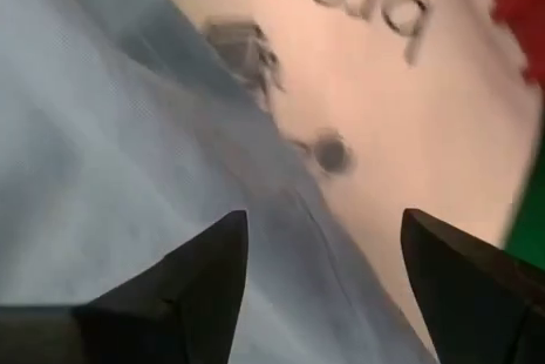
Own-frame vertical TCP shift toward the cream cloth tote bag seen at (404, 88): up
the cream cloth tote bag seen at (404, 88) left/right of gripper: right
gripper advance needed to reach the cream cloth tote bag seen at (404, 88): 3.2 inches
